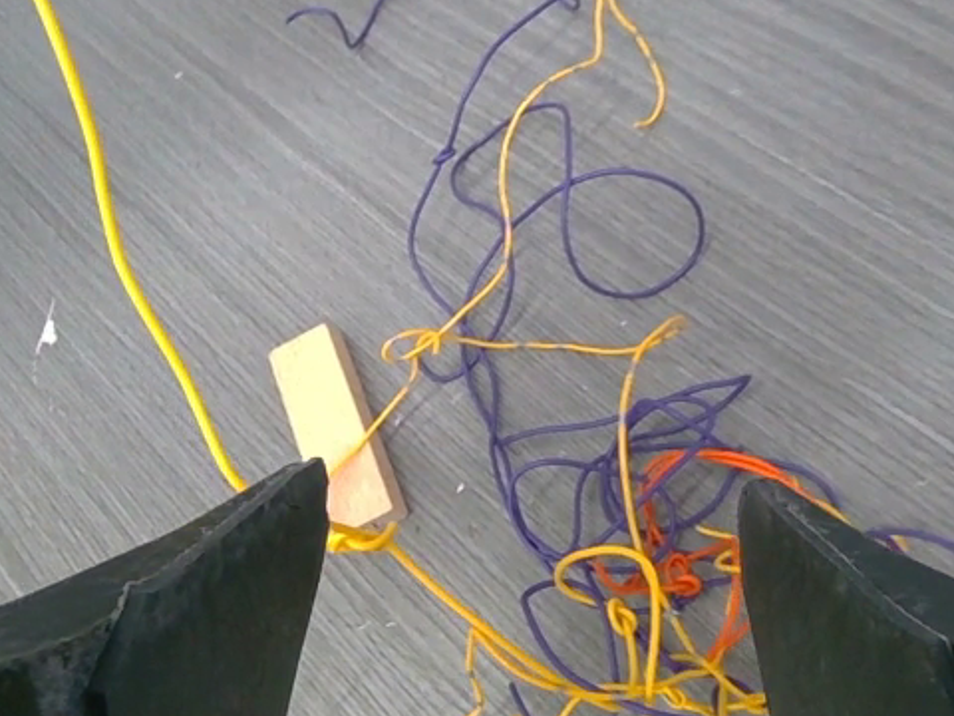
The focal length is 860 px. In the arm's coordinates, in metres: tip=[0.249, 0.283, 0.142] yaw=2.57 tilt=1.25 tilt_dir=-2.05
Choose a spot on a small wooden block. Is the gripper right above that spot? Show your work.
Small wooden block: at (320, 390)
Going straight down, the gripper lands at: (637, 591)
Error right in the picture ≈ -0.106 m
Error up in the picture ≈ 0.069 m
Picture right, in the arm's axes = (cos(yaw), sin(yaw)) = (cos(2.57), sin(2.57)) = (-0.841, 0.541)
Picture up, in the arm's axes = (-sin(yaw), cos(yaw)) = (-0.541, -0.841)
Move = error right × picture right + error up × picture up = -0.106 × (-0.841, 0.541) + 0.069 × (-0.541, -0.841) = (0.052, -0.115) m
Target = tip + move = (0.249, 0.283) + (0.052, -0.115) = (0.301, 0.168) m
Length of the move = √(0.052² + (-0.115)²) = 0.126 m
Lined up (within 0.02 m)? 0.126 ≥ 0.02, so no
